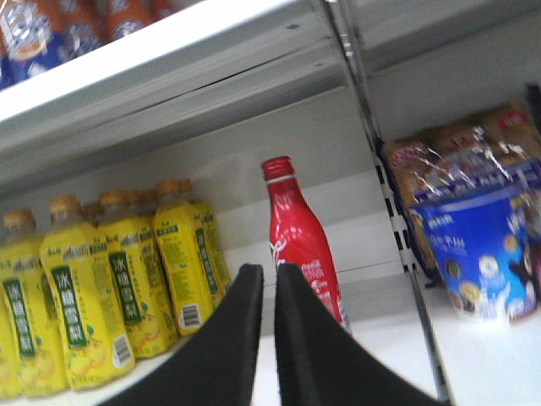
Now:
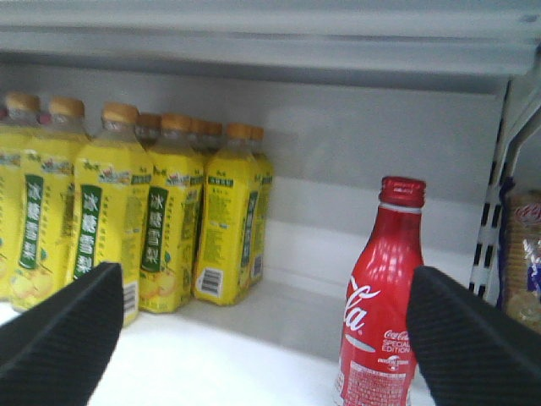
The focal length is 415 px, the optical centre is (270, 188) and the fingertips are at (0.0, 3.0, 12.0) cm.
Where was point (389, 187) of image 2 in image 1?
[267, 168]
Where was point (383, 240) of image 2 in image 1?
[276, 205]
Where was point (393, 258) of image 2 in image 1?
[286, 214]
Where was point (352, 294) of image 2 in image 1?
[273, 253]
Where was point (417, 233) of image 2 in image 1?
[297, 191]
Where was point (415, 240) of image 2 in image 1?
[297, 196]
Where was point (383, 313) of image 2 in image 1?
[294, 254]
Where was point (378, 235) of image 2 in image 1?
[273, 204]
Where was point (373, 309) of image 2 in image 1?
[287, 254]
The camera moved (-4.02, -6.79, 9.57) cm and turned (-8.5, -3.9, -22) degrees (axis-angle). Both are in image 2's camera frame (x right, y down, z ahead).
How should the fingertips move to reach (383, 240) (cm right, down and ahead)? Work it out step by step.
Match in image 1: (276, 205)
Lens distortion: small
Corrected for the turn = (276, 205) rotated by (8.5, 3.9, 22) degrees = (309, 151)
Shift in y = 151 - 240 = -89 px
Pixels from centre = 151 - 188 = -37 px
Depth = (focal length * move down - pixels from centre * move ahead) / shift = (415 * (-6.79) - (-37) * 9.57) / (-89) = (-2817.85 - (-354.09)) / (-89) = -2463.76 / (-89) = 27.7 cm
Right of the camera = (x - centre x) * depth / focal length = (383 - 270) * 27.7 / 415 = 7.5 cm
Down from the camera = (y - centre y) * depth / focal length = (240 - 188) * 27.7 / 415 = 3.5 cm
Offset = (right, down, depth) - fingertips = (7.5, 3.5, 27.7) - (0.0, 3.0, 12.0) = (7.5, 0.5, 15.7) cm
Between the fingers? no
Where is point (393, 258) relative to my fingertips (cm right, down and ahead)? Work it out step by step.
Match in image 1: (286, 214)
Lens distortion: small
Corrected for the turn = (286, 214) rotated by (8.5, 3.9, 22) degrees = (315, 163)
Shift in y = 163 - 258 = -95 px
Pixels from centre = 163 - 188 = -25 px
Depth = (focal length * move down - pixels from centre * move ahead) / shift = (415 * (-6.79) - (-25) * 9.57) / (-95) = (-2817.85 - (-239.25)) / (-95) = -2578.6 / (-95) = 27.1 cm
Right of the camera = (x - centre x) * depth / focal length = (393 - 270) * 27.1 / 415 = 8.0 cm
Down from the camera = (y - centre y) * depth / focal length = (258 - 188) * 27.1 / 415 = 4.6 cm
Offset = (right, down, depth) - fingertips = (8.0, 4.6, 27.1) - (0.0, 3.0, 12.0) = (8.0, 1.6, 15.1) cm
Between the fingers? no
